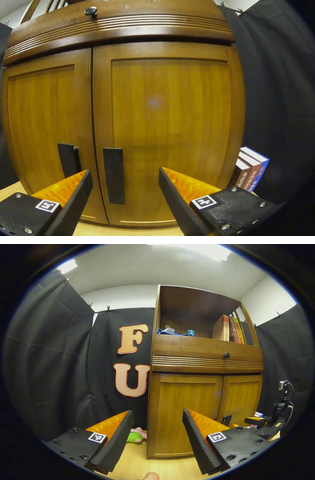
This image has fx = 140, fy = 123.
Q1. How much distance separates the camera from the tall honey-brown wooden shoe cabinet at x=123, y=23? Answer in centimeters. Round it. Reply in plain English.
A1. Maybe 18 centimeters.

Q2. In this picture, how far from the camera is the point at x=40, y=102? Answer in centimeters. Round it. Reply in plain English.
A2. 19 centimeters.

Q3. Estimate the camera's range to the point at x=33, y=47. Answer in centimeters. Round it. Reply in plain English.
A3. 16 centimeters, roughly.

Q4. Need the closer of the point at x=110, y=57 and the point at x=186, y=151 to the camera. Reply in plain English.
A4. The point at x=110, y=57 is nearer.

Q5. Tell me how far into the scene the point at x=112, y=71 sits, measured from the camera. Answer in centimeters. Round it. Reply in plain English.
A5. Depth: 20 centimeters.

